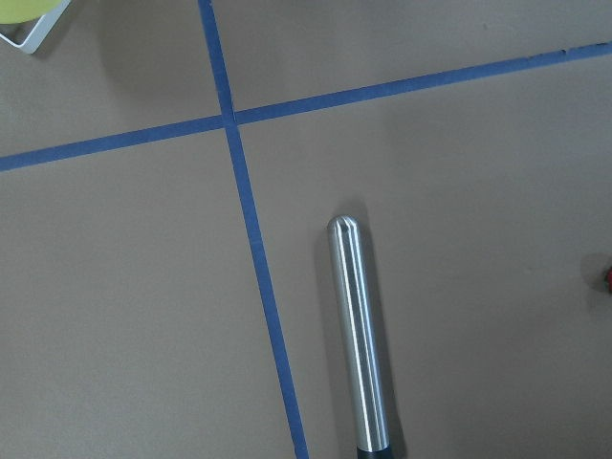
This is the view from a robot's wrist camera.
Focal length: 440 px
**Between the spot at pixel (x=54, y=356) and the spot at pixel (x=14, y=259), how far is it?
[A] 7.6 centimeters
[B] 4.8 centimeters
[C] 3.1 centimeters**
A

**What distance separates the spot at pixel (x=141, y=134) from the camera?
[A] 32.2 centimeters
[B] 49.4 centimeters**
A

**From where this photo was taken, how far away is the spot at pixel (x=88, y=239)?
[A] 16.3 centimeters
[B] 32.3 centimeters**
B

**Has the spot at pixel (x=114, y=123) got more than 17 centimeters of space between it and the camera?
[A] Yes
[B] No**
A

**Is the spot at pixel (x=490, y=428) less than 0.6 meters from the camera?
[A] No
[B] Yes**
B

